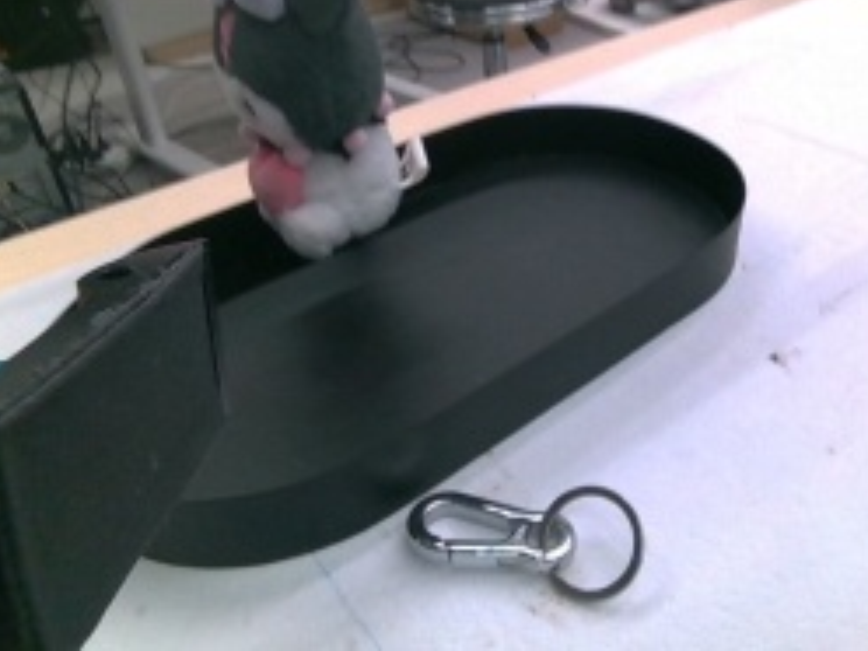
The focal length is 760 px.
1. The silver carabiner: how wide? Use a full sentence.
Side to side, the width of the silver carabiner is about 1.8 cm.
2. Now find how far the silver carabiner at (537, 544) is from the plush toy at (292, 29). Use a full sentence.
Measured point to point, the plush toy at (292, 29) and the silver carabiner at (537, 544) are 17.4 cm apart.
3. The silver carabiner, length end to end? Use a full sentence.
A ruler laid along the silver carabiner would read about 4.7 cm.
